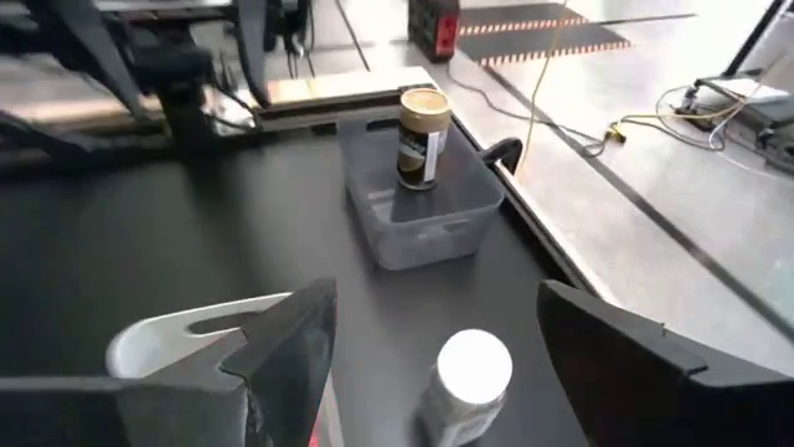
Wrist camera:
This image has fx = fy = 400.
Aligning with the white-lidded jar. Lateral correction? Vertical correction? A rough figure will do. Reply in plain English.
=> 3 centimeters right and 12 centimeters down in the end effector's frame.
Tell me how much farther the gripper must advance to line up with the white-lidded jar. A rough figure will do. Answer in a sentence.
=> That'd be 11 centimeters.
